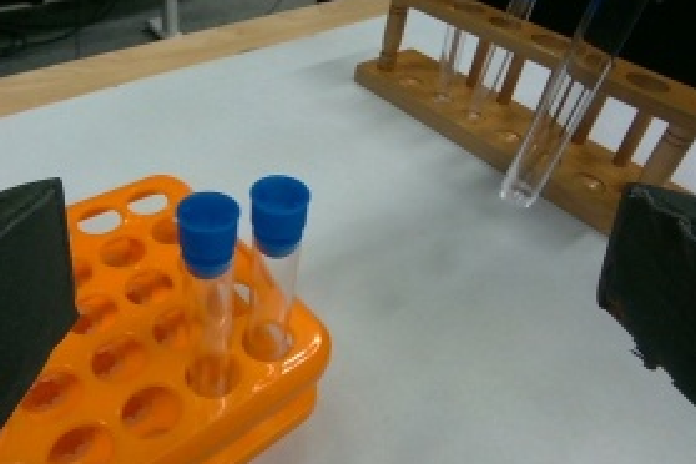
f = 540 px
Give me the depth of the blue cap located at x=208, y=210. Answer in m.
0.139 meters

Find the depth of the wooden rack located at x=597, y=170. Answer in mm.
347 millimeters

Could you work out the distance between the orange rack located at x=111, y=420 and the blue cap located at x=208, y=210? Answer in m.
0.077 meters

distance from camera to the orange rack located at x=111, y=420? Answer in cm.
16.3 centimeters

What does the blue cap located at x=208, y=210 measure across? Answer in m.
0.014 meters

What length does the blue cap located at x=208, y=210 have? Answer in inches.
0.9 inches

